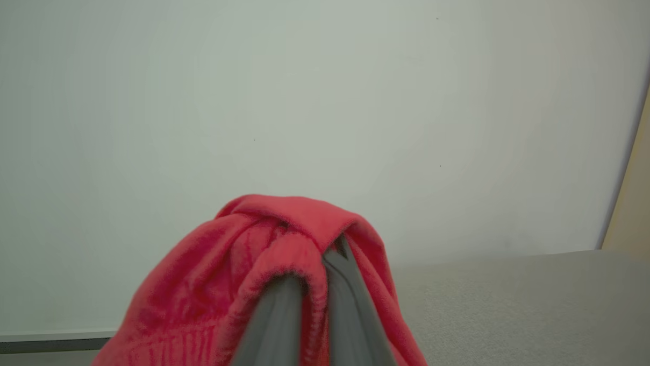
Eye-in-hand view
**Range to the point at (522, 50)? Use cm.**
78.1 cm

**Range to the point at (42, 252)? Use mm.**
599 mm

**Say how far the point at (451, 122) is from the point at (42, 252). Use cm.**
114.4 cm

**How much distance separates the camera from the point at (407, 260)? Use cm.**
83.6 cm

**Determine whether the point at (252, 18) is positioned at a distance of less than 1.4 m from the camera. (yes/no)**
yes

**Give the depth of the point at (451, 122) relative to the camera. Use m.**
0.778 m

